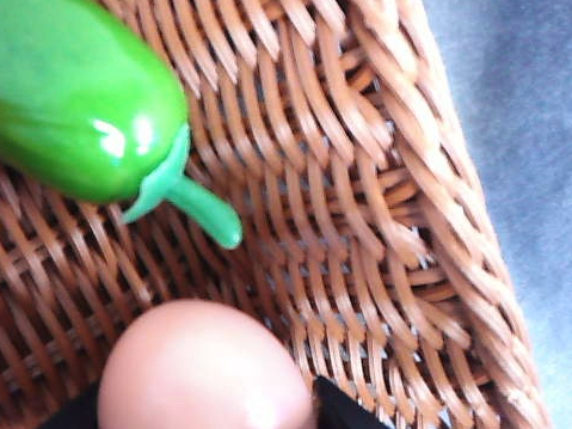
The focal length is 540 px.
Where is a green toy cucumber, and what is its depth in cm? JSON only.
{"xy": [2, 78], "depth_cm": 8.4}
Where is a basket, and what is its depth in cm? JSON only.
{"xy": [385, 202], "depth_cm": 10.1}
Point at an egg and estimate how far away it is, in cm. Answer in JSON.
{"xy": [209, 424], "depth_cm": 9.1}
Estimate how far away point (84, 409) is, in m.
0.107
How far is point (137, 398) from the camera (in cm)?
9.5
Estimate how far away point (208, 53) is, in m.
0.108
